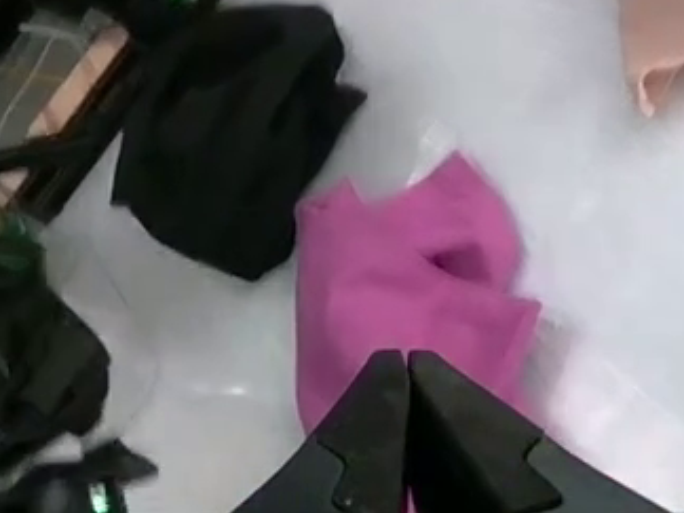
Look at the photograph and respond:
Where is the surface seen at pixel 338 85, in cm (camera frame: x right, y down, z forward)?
(-0.2, -11.9, 48.2)

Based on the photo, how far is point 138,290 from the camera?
0.547m

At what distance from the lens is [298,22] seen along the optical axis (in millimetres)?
439

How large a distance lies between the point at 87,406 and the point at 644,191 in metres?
0.273

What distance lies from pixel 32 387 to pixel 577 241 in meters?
0.255

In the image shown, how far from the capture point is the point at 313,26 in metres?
0.441

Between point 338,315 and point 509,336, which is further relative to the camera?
point 338,315

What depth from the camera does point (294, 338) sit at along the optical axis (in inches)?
16.85

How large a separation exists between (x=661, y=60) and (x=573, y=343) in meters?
0.143

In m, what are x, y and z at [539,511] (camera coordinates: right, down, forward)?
(0.017, 0.022, 0.060)

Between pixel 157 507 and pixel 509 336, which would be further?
pixel 157 507

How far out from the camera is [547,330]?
33.2 centimetres

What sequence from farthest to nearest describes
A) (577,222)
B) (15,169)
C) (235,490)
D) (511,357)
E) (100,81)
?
(100,81) → (15,169) → (235,490) → (577,222) → (511,357)

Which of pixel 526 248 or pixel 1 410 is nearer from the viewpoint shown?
pixel 1 410

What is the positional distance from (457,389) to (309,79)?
0.381 m

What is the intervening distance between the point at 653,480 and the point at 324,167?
28.1cm

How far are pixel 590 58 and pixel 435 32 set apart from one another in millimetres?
116

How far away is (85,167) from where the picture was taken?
26.44 inches

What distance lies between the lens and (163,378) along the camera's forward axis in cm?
48.7

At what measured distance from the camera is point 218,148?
42.7 cm

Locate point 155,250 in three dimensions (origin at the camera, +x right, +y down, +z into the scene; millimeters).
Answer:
(-151, -5, 555)

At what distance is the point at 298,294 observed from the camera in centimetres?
40.2

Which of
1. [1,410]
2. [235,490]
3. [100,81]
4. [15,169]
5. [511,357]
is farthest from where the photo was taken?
[100,81]
